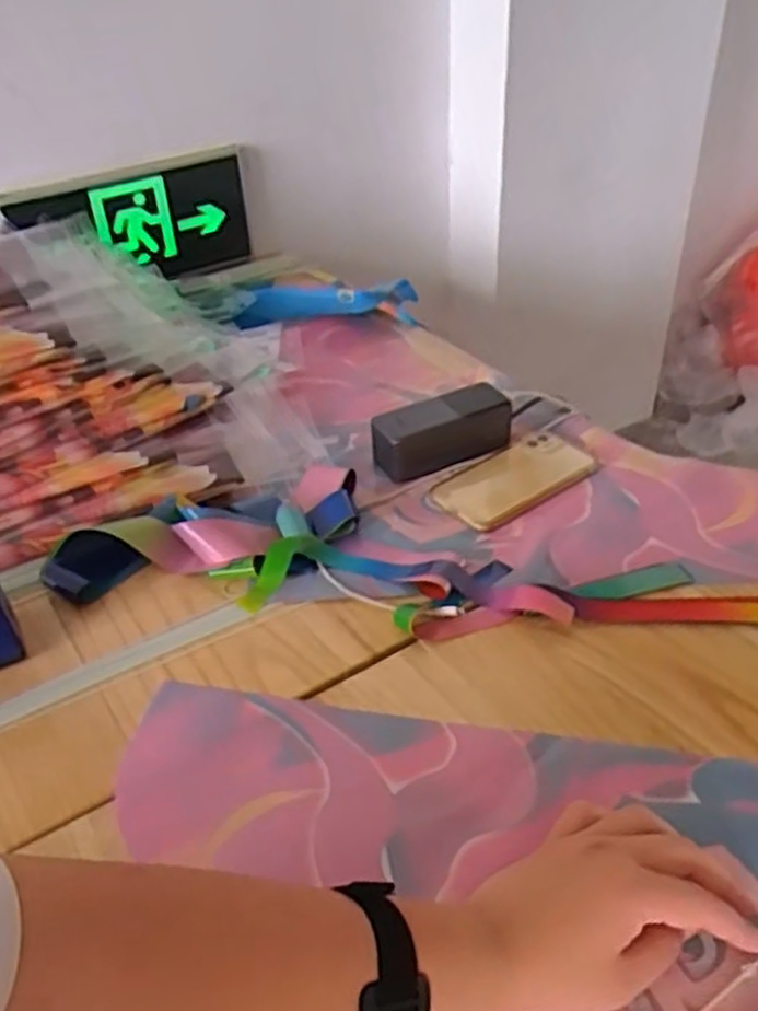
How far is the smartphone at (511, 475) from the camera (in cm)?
78.3
